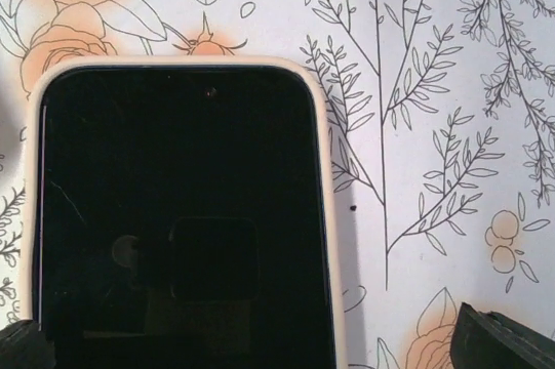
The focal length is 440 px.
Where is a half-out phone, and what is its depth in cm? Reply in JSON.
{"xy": [185, 297], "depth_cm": 10.9}
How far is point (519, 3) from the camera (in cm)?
14.7
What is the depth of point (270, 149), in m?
0.12
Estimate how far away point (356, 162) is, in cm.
12.9
